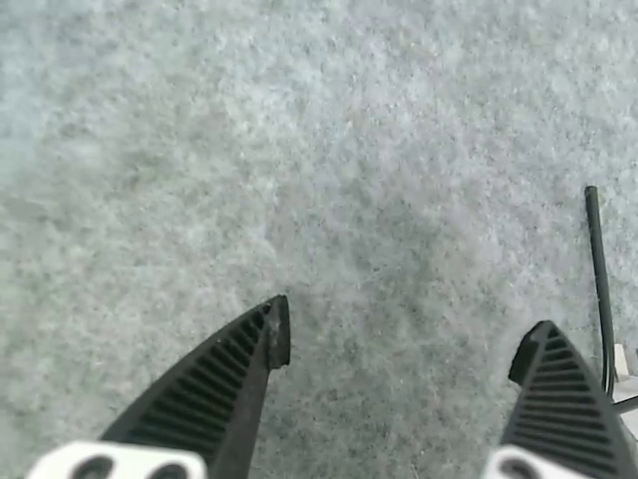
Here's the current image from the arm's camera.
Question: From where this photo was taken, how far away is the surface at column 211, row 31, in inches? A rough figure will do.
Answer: It's about 6 in away.

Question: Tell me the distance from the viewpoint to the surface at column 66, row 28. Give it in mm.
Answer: Somewhere near 124 mm.

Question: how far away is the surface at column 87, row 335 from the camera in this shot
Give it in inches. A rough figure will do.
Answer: It's about 5 in away.

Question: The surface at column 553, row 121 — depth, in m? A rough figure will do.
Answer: Looks like 0.20 m.

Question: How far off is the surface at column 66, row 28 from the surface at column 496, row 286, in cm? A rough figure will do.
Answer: The distance is about 17 cm.

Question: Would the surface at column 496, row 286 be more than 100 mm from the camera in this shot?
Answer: Yes.

